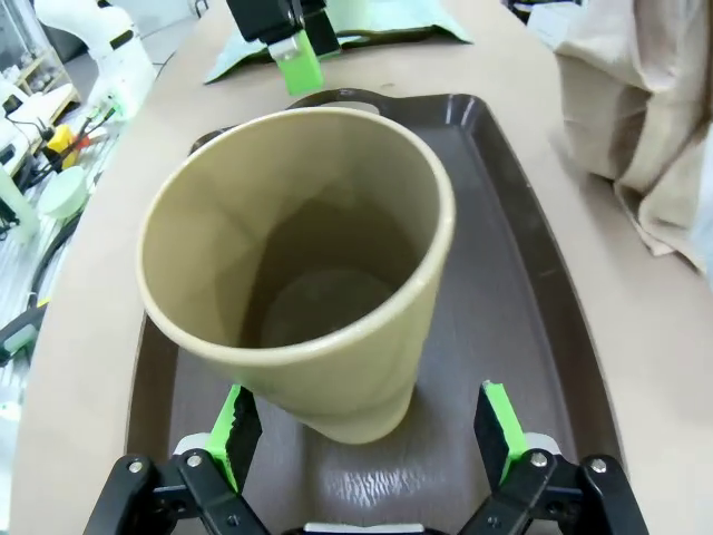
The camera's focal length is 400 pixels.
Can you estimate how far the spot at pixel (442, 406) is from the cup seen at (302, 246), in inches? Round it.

5 in.

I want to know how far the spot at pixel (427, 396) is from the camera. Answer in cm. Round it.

23 cm.

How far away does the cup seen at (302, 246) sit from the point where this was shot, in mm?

148 mm.

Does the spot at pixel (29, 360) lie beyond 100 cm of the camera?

Nope.

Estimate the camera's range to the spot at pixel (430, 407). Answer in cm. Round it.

22 cm.

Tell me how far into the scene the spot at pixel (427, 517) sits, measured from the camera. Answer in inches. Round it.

7 in.

